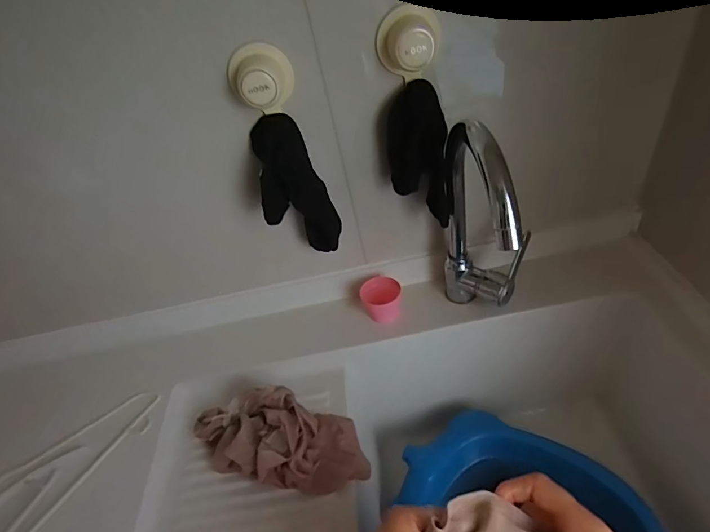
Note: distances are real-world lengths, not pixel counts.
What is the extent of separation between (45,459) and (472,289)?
2.014 ft

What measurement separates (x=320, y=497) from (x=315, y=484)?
1.5cm

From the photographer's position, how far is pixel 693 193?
0.519 metres

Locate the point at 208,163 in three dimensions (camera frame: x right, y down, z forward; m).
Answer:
(-0.371, -0.260, 1.080)

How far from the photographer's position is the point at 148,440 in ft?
1.828

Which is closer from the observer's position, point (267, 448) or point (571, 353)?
point (267, 448)

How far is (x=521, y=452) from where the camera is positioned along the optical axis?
59.5 centimetres

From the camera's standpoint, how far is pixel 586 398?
2.206 ft

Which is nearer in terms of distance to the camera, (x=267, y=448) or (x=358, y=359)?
(x=267, y=448)

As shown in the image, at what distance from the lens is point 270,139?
48.0 centimetres

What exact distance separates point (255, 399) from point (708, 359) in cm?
55.3

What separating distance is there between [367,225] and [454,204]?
131 mm

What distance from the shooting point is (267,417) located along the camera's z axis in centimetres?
51.5

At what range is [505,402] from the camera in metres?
0.684

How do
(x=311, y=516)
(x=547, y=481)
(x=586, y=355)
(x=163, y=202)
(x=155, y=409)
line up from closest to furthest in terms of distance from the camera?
(x=547, y=481)
(x=311, y=516)
(x=155, y=409)
(x=586, y=355)
(x=163, y=202)

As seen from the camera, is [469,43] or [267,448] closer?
[267,448]

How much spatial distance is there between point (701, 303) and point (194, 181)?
988 millimetres

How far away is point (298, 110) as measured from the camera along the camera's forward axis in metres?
0.481

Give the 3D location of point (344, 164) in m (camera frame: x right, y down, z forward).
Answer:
(-0.013, -0.127, 0.533)

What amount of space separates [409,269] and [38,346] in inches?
23.68

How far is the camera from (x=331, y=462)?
0.505 m

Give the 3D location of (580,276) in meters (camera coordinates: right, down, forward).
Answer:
(0.342, 0.017, 0.645)

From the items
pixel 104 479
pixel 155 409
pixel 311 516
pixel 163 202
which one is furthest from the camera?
pixel 163 202
